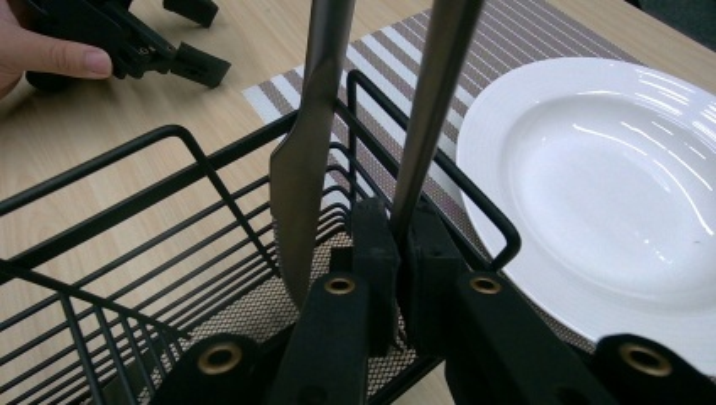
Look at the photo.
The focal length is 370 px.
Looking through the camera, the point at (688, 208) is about 24cm away.
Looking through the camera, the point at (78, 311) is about 21cm away.
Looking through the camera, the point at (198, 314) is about 21cm away.
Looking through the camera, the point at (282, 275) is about 16cm away.
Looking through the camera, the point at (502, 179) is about 23cm away.
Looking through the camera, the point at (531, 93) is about 26cm away.
